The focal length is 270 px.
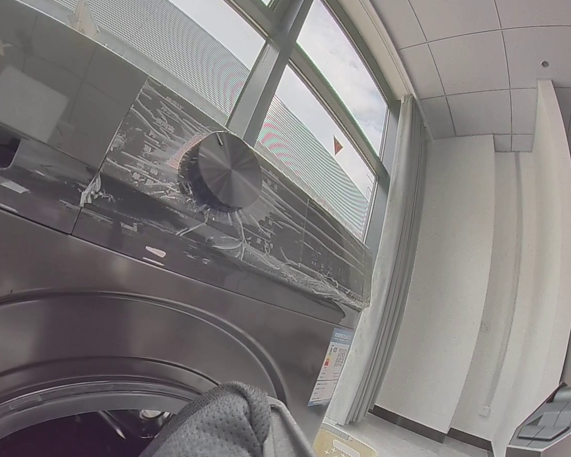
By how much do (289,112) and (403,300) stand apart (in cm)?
181.5

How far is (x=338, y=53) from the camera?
5.888 feet

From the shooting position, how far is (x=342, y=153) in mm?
1860

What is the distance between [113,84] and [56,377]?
7.61 inches

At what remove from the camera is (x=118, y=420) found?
36.1 cm

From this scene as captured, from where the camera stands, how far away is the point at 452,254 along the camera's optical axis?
221.9 cm

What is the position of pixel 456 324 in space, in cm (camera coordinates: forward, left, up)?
(197.3, -146.0, -75.7)

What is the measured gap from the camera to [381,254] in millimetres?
1983

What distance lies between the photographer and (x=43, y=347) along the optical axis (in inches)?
4.32

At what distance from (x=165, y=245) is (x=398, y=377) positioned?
2527 millimetres

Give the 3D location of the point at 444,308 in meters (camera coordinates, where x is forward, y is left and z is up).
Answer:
(2.077, -1.392, -0.647)

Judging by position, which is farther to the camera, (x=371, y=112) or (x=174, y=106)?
(x=371, y=112)

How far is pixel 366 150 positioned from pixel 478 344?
1867mm

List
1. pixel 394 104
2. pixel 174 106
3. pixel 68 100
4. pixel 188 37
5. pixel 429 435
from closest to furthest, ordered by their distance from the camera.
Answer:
pixel 68 100, pixel 174 106, pixel 188 37, pixel 429 435, pixel 394 104

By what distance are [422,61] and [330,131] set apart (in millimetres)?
1233

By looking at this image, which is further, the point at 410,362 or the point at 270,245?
the point at 410,362

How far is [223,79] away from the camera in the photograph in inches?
44.71

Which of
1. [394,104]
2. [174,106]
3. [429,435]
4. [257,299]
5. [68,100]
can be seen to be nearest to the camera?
[68,100]

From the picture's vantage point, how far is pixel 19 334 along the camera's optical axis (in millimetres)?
99

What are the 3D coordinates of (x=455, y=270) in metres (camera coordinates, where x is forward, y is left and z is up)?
(2.151, -1.506, -0.337)

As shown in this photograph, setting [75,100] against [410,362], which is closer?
[75,100]

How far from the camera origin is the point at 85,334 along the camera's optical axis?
0.426ft

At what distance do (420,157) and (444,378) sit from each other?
201.3 cm
